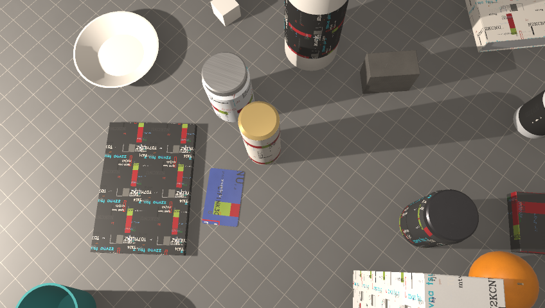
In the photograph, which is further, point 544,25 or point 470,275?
point 544,25

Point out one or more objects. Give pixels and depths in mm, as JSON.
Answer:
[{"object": "card", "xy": [223, 197], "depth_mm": 619}, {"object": "book", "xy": [145, 189], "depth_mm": 616}, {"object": "plate", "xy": [116, 49], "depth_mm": 691}, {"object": "block", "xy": [389, 72], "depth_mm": 601}]

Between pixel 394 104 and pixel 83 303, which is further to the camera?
pixel 394 104

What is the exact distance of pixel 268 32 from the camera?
2.280 feet

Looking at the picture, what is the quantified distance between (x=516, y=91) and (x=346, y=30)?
0.291 metres

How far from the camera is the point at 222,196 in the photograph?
620 mm

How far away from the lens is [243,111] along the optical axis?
0.513 meters

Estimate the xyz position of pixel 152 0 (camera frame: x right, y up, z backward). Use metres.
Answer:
(-0.212, 0.273, -0.720)

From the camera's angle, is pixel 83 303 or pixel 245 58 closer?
pixel 83 303

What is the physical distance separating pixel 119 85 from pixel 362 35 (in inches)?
16.15

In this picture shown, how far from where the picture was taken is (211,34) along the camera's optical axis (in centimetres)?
69.7

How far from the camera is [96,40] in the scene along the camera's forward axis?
69.1 centimetres

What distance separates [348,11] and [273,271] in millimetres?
451

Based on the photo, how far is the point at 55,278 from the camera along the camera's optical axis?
23.44 inches

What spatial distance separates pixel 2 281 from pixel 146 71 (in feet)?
1.244

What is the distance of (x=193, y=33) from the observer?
69.9 centimetres

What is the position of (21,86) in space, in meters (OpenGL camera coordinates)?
(-0.421, 0.113, -0.682)

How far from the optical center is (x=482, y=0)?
0.663 m
